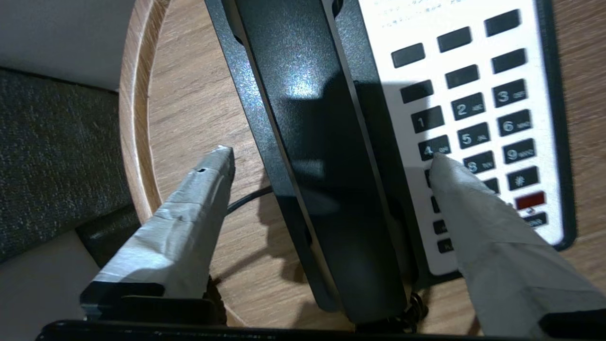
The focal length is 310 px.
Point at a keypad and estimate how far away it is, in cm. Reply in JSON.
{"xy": [474, 135], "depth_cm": 16.0}
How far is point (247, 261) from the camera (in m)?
0.224
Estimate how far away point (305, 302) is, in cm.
22.3
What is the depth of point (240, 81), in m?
0.154
